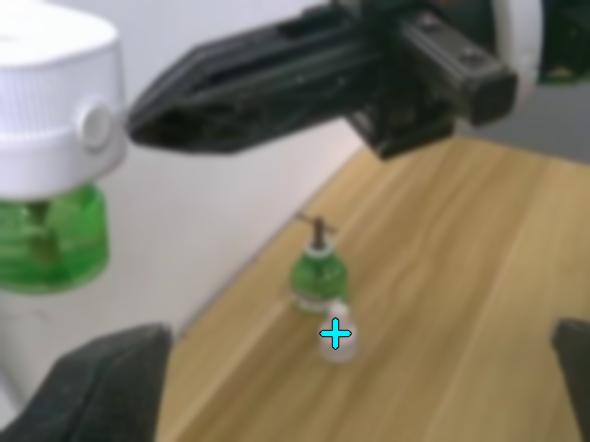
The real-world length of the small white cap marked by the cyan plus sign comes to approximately four centimetres.
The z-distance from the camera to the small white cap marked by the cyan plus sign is thirty-nine centimetres.
